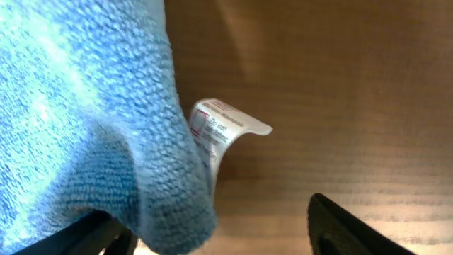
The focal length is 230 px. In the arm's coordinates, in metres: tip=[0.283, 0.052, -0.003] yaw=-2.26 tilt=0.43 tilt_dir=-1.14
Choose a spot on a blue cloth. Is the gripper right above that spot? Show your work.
Blue cloth: at (98, 151)
Where the gripper would land: (219, 201)
Error right in the image: about -0.049 m
Error up in the image: about 0.026 m
Image right, in the arm's axes = (cos(yaw), sin(yaw)) = (cos(-2.26), sin(-2.26)) = (-0.636, -0.772)
Image up, in the arm's axes = (-sin(yaw), cos(yaw)) = (0.772, -0.636)
Move = error right * image right + error up * image up = -0.049 * (-0.636, -0.772) + 0.026 * (0.772, -0.636) = (0.051, 0.021) m
Target = tip + move = (0.283, 0.052) + (0.051, 0.021) = (0.334, 0.073) m
Distance to move = sqrt(0.051^2 + 0.021^2) = 0.055 m
Lined up (within 0.02 m)? 0.055 >= 0.02, so no
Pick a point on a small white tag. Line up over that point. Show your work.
Small white tag: at (219, 123)
Where the gripper would land: (219, 201)
Error right in the image: about -0.002 m
Error up in the image: about 0.036 m
Image right, in the arm's axes = (cos(yaw), sin(yaw)) = (cos(-2.26), sin(-2.26)) = (-0.636, -0.772)
Image up, in the arm's axes = (-sin(yaw), cos(yaw)) = (0.772, -0.636)
Move = error right * image right + error up * image up = -0.002 * (-0.636, -0.772) + 0.036 * (0.772, -0.636) = (0.029, -0.021) m
Target = tip + move = (0.283, 0.052) + (0.029, -0.021) = (0.312, 0.031) m
Distance to move = sqrt(0.029^2 + (-0.021)^2) = 0.036 m
Lined up already (within 0.02 m)? 0.036 >= 0.02, so no
